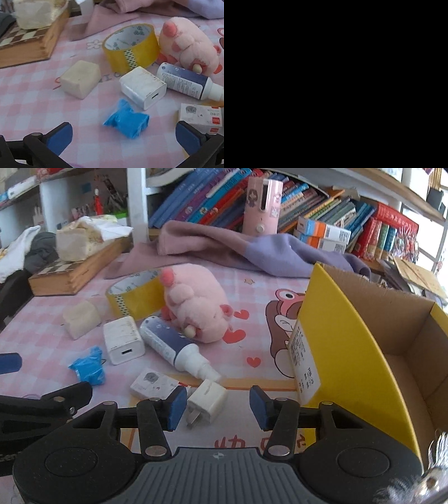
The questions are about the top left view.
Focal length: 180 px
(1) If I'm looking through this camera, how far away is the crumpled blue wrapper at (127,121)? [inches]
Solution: 7.9
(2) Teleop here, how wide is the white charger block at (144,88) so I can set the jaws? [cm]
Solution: 5.8
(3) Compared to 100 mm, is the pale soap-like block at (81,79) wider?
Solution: No
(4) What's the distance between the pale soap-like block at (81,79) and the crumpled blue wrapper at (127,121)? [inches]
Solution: 3.7
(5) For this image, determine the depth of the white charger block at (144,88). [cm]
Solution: 23.6
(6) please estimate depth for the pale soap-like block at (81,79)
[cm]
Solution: 25.1
